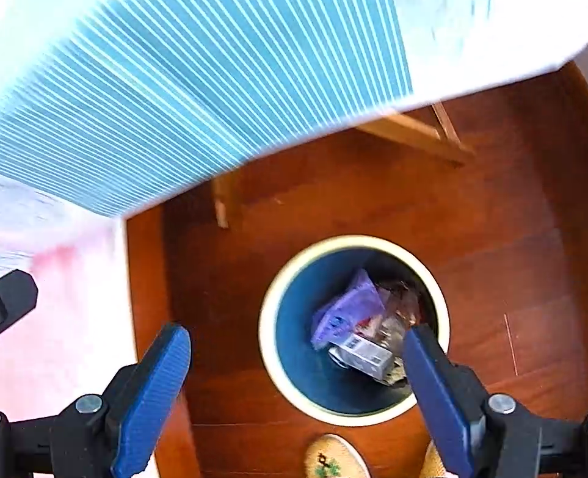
[request] Pixel [259, 15] or pixel [364, 158]: which one is nearer the camera?
[reply] Pixel [259, 15].
[request] Give me the range from the camera to pixel [85, 7]. (in cm)
[reply] Estimated at 10.2 cm.
[request] what is distance between pixel [211, 162] and pixel [85, 7]
(in cm)
[reply] My estimate is 11.9 cm.
[request] At what distance from the camera does pixel [398, 124] appear, in cm?
[reply] It's about 48.4 cm away.
[request] which is deeper pixel [99, 256] or pixel [211, 162]
[reply] Pixel [99, 256].
[request] Pixel [145, 66] is how far from pixel [364, 158], in cm?
[reply] Best guess: 65.1 cm.
